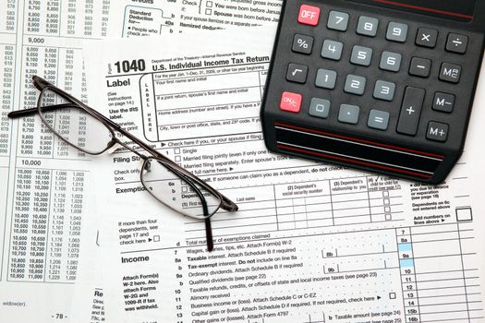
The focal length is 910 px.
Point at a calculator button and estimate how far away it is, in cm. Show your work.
Pixel: (411, 111)
Endpoints: (406, 134), (416, 88)
Span in the image = sqrt((416 - 406)^2 + (134 - 88)^2) = 47 px
Actual span ≈ 2.4 cm
Depth = focal length * actual span / span in the image = 910 * 2.4 / 47 = 46.5 cm
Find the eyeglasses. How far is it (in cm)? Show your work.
Pixel: (152, 166)
Endpoints: (32, 79), (236, 210)
Span in the image = sqrt((236 - 32)^2 + (210 - 79)^2) = 242 px
Actual span ≈ 13.0 cm
Depth = focal length * actual span / span in the image = 910 * 13.0 / 242 = 48.9 cm
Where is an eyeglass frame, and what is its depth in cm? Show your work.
Pixel: (133, 138)
Endpoints: (33, 83), (235, 210)
Span in the image = sqrt((235 - 33)^2 + (210 - 83)^2) = 239 px
Actual span ≈ 12.6 cm
Depth = focal length * actual span / span in the image = 910 * 12.6 / 239 = 48.0 cm
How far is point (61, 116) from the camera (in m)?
0.496
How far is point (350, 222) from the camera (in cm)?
48.1
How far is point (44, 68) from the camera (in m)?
0.500
